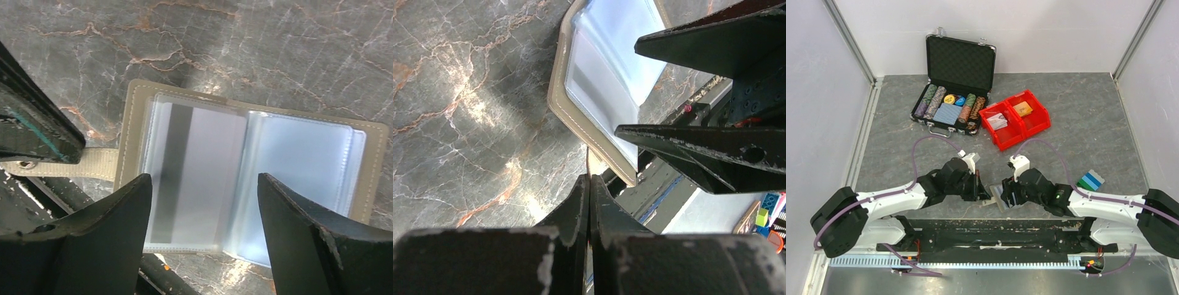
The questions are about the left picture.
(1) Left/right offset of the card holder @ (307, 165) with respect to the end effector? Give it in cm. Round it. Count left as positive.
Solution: -6
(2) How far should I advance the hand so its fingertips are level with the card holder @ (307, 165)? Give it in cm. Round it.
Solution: 1
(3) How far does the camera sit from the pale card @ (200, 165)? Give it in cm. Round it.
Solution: 16
